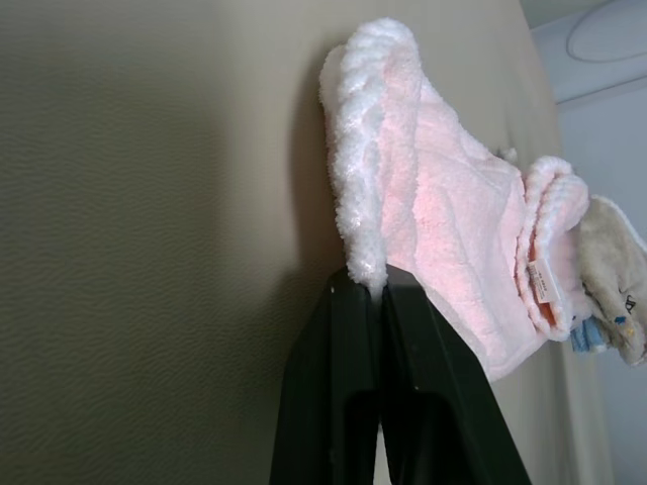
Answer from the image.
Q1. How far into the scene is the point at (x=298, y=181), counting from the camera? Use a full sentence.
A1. The point at (x=298, y=181) is at a depth of 9.9 centimeters.

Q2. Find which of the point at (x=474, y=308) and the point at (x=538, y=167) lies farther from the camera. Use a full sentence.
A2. When the point at (x=474, y=308) and the point at (x=538, y=167) are compared by camera distance, the farther is the point at (x=538, y=167).

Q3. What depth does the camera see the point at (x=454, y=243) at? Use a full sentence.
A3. The estimated depth of the point at (x=454, y=243) from the camera is 13.1 centimeters.

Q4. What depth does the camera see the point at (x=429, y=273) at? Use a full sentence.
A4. From the lens, the point at (x=429, y=273) is about 12.5 centimeters away.

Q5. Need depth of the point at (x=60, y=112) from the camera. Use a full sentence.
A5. The camera sees the point at (x=60, y=112) at a depth of 6.1 centimeters.

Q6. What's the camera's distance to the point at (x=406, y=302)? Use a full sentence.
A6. From the lens, the point at (x=406, y=302) is about 7.2 centimeters away.

